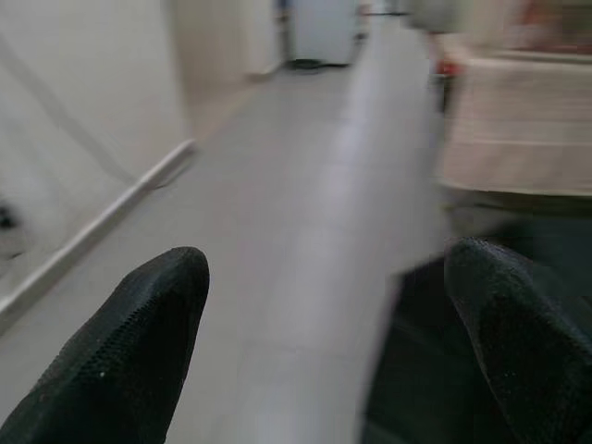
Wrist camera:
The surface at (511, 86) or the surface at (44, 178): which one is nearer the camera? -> surface at (511, 86)
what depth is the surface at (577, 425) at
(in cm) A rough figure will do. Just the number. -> 6
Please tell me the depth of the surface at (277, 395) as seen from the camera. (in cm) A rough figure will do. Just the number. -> 82
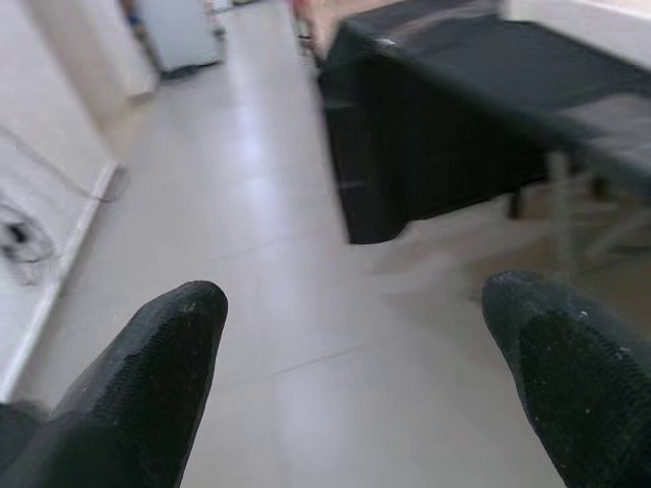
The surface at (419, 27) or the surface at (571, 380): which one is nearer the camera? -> surface at (571, 380)
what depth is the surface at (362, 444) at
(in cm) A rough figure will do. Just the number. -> 82
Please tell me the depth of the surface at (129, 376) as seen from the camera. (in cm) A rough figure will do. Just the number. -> 6
